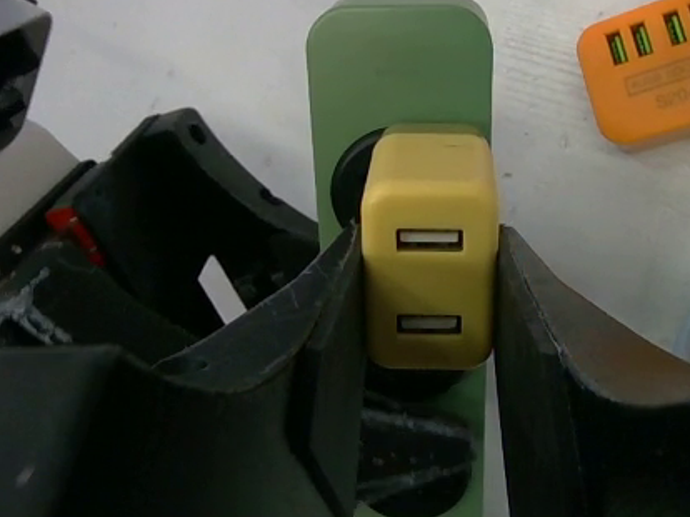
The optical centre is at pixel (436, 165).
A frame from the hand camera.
Prompt: Give the yellow plug's coordinates in the camera frame, in centimetres, with axes x forward, y left, z up.
Response: [12.6, 0.1, -0.8]

